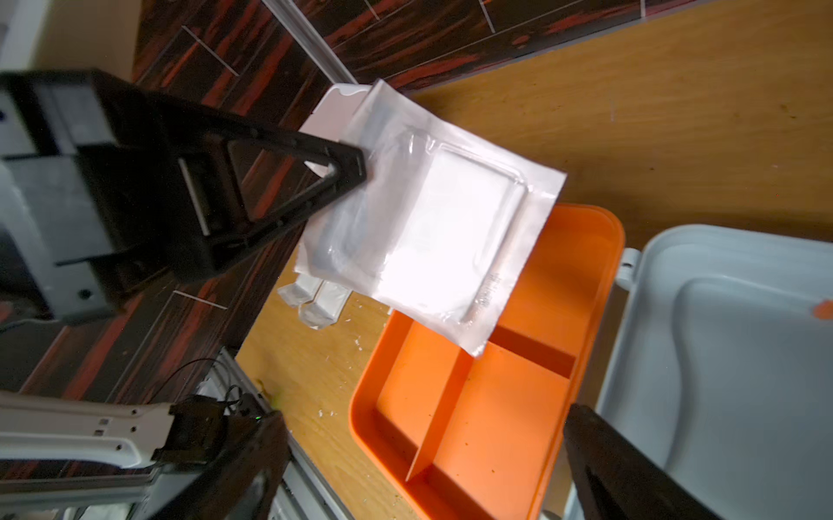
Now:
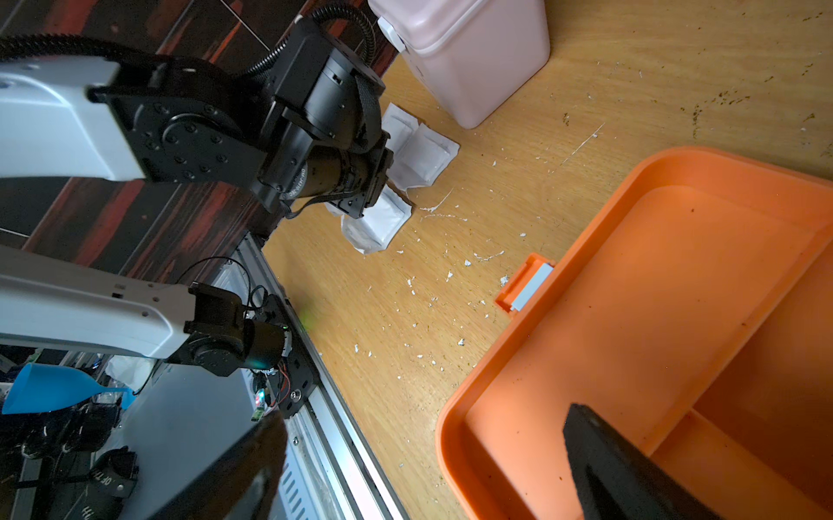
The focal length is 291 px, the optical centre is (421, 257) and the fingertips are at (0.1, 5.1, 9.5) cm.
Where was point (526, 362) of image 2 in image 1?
[407, 352]
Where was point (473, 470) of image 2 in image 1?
[382, 437]
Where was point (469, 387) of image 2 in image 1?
[368, 376]
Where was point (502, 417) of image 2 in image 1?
[397, 394]
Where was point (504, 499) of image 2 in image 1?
[402, 448]
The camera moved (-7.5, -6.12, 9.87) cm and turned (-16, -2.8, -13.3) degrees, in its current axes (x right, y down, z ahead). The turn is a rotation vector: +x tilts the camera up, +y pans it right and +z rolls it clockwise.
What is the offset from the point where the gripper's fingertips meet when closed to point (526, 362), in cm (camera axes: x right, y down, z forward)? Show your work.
Same point in image 1: (407, 352)
Lens distortion: small
Corrected for the turn = (407, 352) rotated by (16, 2.8, 13.3) degrees = (410, 264)
Shift in x = 410 - 526 = -116 px
Pixels from centre = 410 - 421 = -11 px
Depth = (focal length · move right - pixels from centre · move ahead) / shift = (291 · (-7.5) - (-11) · 9.87) / (-116) = (-2182.5 - (-108.57)) / (-116) = -2073.93 / (-116) = 17.9 cm
Right of the camera ≈ 6.4 cm
Down from the camera ≈ 6.0 cm
Offset = (right, down, depth) - fingertips = (6.4, 6.0, 17.9) - (0.1, 5.1, 9.5) = (6.3, 0.9, 8.4) cm
If I closed now, would that point be between the fingertips? no
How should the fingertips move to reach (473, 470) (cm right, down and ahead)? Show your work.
Same point in image 1: (382, 437)
Lens distortion: small
Corrected for the turn = (382, 437) rotated by (16, 2.8, 13.3) degrees = (373, 329)
Shift in y = 329 - 470 = -141 px
Pixels from centre = 329 - 257 = 72 px
Depth = (focal length · move down - pixels from centre · move ahead) / shift = (291 · (-6.12) - 72 · 9.87) / (-141) = (-1780.92 - 710.64) / (-141) = -2491.56 / (-141) = 17.7 cm
Right of the camera ≈ 3.2 cm
Down from the camera ≈ 12.1 cm
Offset = (right, down, depth) - fingertips = (3.2, 12.1, 17.7) - (0.1, 5.1, 9.5) = (3.1, 7.0, 8.2) cm
If I closed now, would that point be between the fingertips? no
